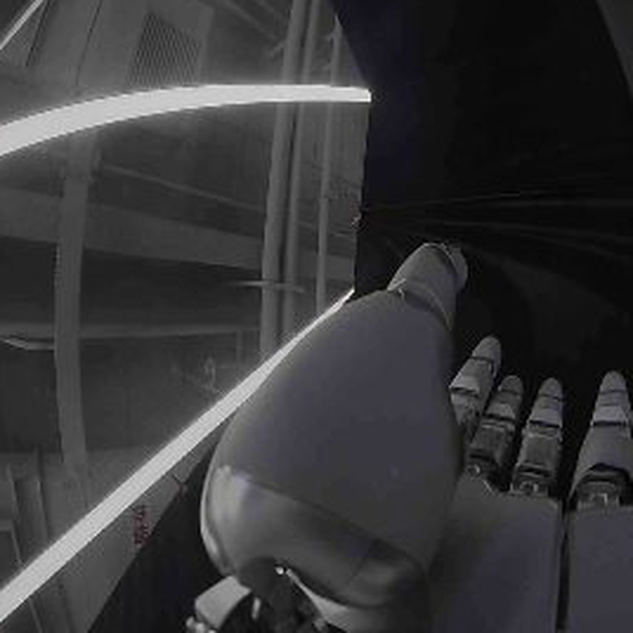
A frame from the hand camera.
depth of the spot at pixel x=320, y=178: 112.3 inches
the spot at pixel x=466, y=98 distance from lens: 44.5 inches
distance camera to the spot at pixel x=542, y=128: 35.2 inches
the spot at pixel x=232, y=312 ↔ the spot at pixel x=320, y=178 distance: 49.1 inches
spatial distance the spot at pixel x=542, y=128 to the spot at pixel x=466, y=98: 14.3 inches
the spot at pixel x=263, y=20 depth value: 98.3 inches
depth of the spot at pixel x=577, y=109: 30.9 inches
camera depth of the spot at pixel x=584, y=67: 29.0 inches
